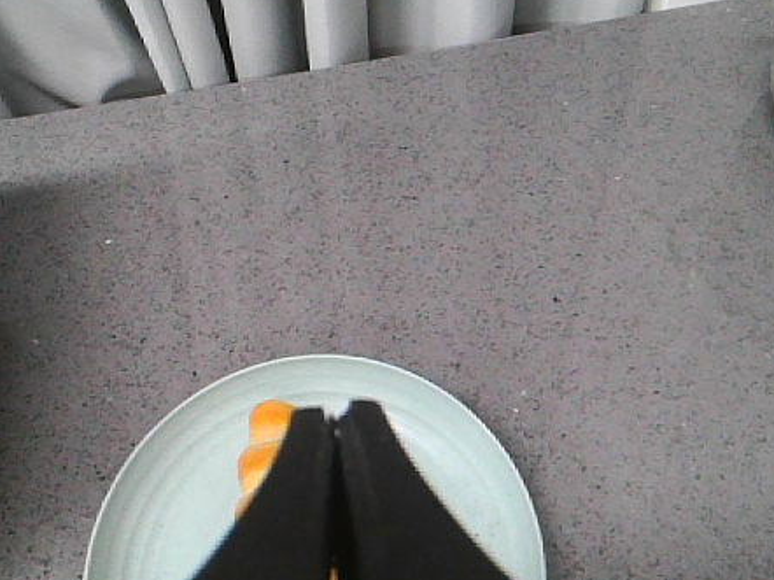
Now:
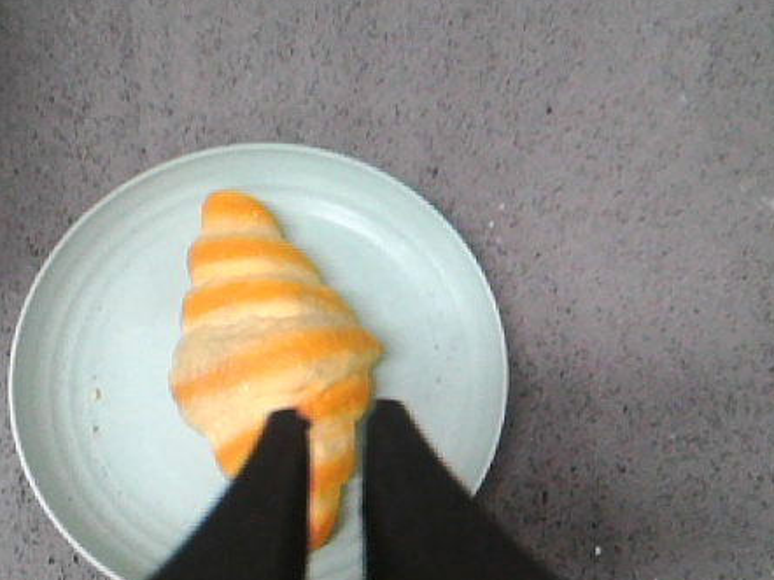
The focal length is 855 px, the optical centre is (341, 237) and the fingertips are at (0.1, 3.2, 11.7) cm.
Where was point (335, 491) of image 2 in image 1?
out of view
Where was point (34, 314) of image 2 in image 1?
[103, 535]
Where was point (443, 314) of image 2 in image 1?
[479, 501]
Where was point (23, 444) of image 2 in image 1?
out of view
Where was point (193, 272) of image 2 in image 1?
[243, 482]
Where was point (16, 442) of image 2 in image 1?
out of view
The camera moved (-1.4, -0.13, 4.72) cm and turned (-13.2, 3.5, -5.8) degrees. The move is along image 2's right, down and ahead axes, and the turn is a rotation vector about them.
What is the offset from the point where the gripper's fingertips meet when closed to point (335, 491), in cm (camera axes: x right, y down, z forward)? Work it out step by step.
Same point in image 1: out of view, so can't triangulate
Estimated depth ≈ 32.8 cm
Right of the camera = (x - centre x) × depth / focal length = (335 - 341) × 32.8 / 855 = -0.2 cm
Down from the camera = (y - centre y) × depth / focal length = (491 - 237) × 32.8 / 855 = 9.7 cm
Offset = (right, down, depth) - fingertips = (-0.2, 9.7, 32.8) - (0.1, 3.2, 11.7) = (-0.3, 6.5, 21.1) cm
Between the fingers? no
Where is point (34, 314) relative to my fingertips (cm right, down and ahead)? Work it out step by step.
Same point in image 1: (103, 535)
Lens distortion: small, but the parallax is too slight for a reliable depth
Estimated depth ≈ 35.4 cm
Right of the camera = (x - centre x) × depth / focal length = (34 - 341) × 35.4 / 855 = -12.7 cm
Down from the camera = (y - centre y) × depth / focal length = (314 - 237) × 35.4 / 855 = 3.2 cm
Offset = (right, down, depth) - fingertips = (-12.7, 3.2, 35.4) - (0.1, 3.2, 11.7) = (-12.8, 0.0, 23.7) cm
Between the fingers? no
